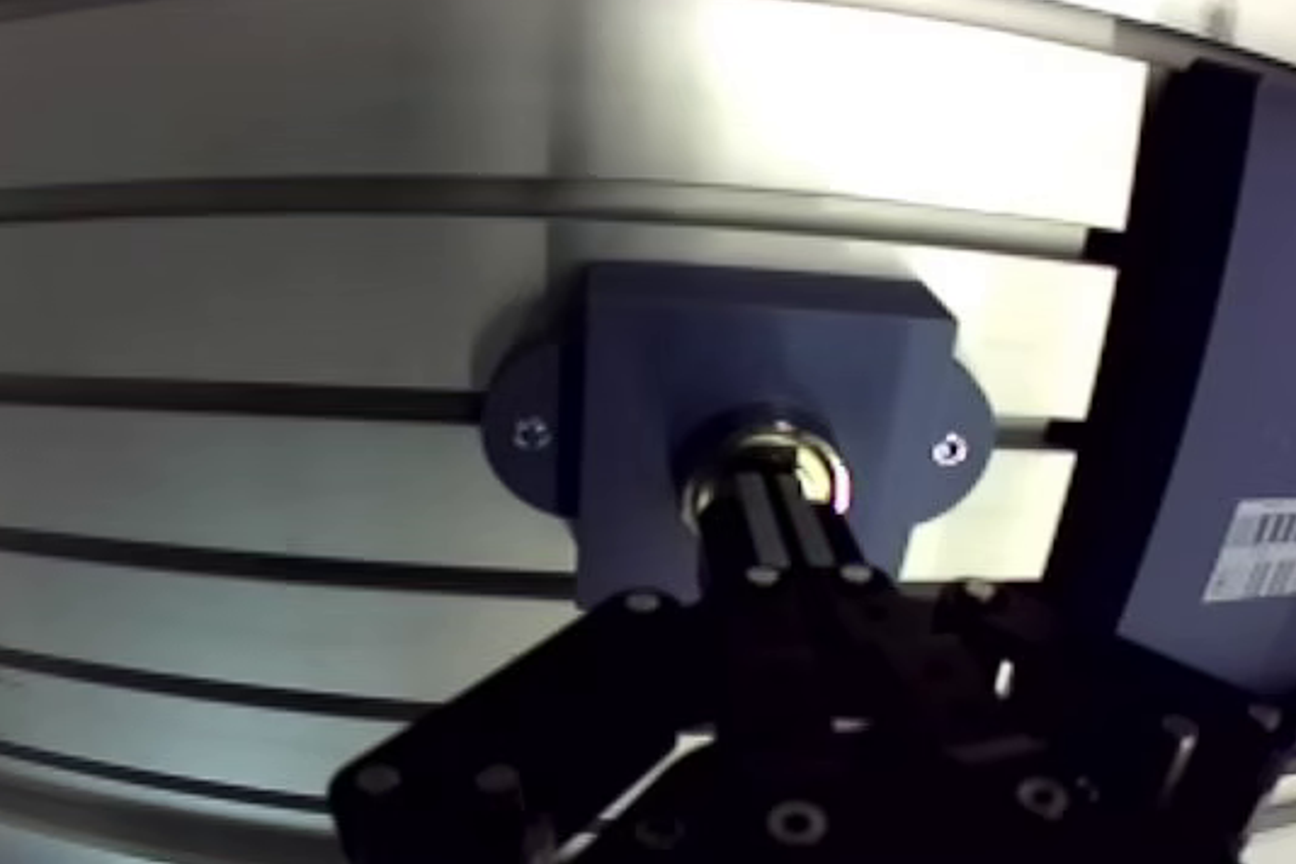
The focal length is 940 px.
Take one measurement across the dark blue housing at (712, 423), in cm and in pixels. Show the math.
Physical size ≈ 11.5 cm
Endpoints: (484, 441), (990, 402)
Apparent size = √((990 - 484)² + (441 - 402)²) = 508 px
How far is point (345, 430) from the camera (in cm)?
21.7
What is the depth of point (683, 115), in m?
0.183
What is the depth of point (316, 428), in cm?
21.7
